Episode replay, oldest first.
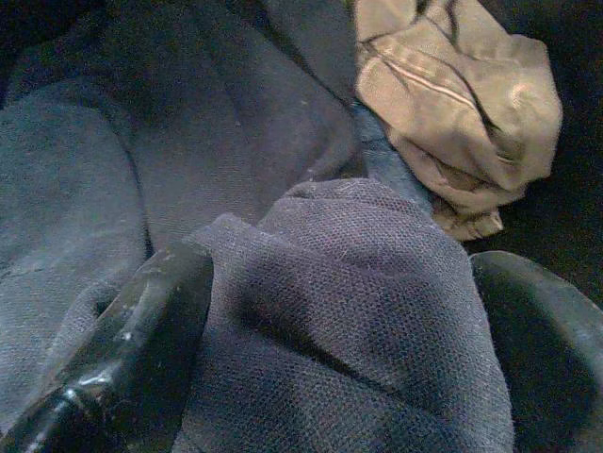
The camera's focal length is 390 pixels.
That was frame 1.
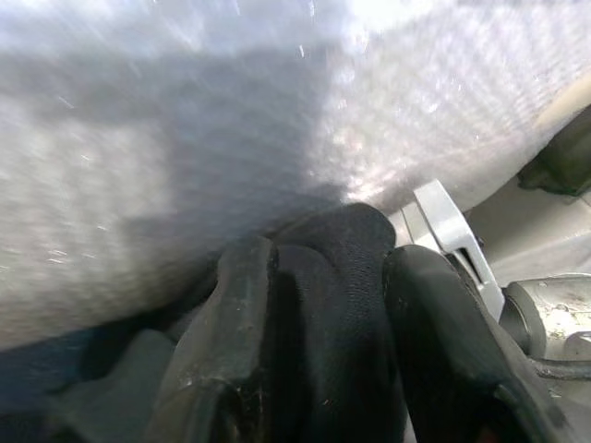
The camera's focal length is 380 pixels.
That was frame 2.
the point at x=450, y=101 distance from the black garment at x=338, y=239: 6.5 centimeters
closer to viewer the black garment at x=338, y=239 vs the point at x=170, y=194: the point at x=170, y=194
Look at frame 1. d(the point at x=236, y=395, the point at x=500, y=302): 5.8 centimeters
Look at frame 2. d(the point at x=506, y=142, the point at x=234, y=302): 17.8 centimeters
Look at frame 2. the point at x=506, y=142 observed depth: 18.9 centimeters
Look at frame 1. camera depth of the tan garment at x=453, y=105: 14.9 centimeters
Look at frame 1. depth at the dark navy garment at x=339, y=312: 7.7 centimeters
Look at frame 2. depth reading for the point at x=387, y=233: 15.4 centimeters
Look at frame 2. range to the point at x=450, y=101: 13.7 centimeters
